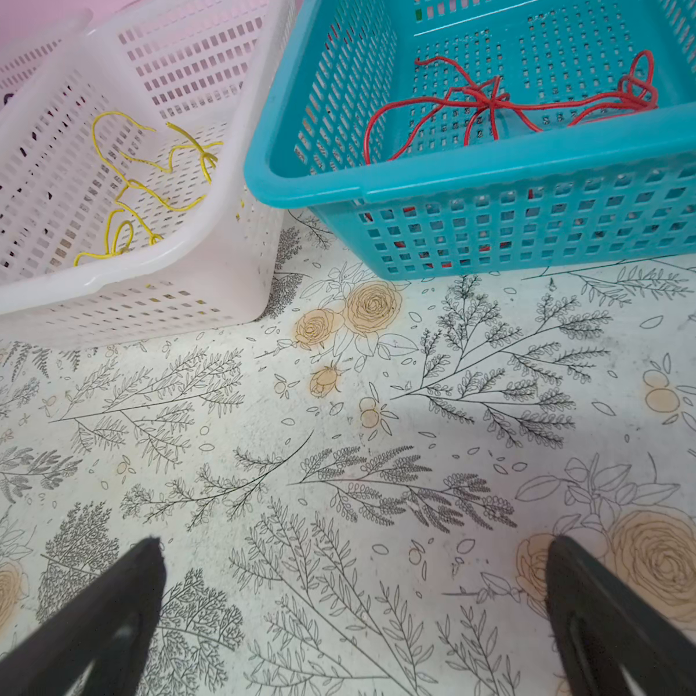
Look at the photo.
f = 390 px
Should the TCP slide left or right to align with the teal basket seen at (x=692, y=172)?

Right.

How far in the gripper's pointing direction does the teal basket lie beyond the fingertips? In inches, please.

3.6 inches.

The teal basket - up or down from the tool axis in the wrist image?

Up.

